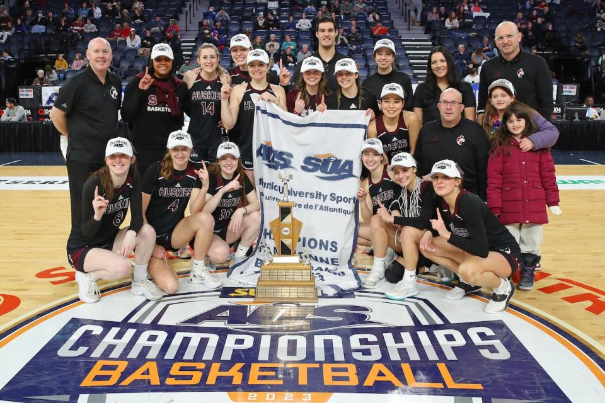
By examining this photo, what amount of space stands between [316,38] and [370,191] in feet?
39.9

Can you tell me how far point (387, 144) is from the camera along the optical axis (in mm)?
4672

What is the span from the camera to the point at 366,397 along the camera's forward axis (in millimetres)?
2797

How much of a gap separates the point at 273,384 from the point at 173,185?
7.01 feet

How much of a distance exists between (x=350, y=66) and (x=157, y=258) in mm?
2142

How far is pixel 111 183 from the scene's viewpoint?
403cm

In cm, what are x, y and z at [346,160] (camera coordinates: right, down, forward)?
(36, -33, 464)

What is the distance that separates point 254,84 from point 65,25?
49.6 ft

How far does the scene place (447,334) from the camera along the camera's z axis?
3.54m

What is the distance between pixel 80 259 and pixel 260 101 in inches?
74.7

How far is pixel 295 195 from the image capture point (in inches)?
189

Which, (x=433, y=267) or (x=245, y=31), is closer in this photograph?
(x=433, y=267)

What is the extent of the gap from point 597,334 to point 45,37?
56.5 feet

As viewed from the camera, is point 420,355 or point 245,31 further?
point 245,31

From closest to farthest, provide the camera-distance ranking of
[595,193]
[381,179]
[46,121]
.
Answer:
[381,179]
[595,193]
[46,121]

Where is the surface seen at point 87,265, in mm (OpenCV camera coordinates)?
(-1539, 459, 4062)

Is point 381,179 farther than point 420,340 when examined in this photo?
Yes

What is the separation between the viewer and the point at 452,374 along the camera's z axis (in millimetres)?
3025

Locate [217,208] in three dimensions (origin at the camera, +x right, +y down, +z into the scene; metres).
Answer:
(-0.73, 0.06, 4.88)

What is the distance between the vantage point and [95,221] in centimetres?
397

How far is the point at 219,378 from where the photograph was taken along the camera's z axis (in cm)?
298

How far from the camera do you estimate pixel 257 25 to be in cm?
1698

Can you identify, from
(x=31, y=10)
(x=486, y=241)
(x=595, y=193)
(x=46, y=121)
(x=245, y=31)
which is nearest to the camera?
(x=486, y=241)
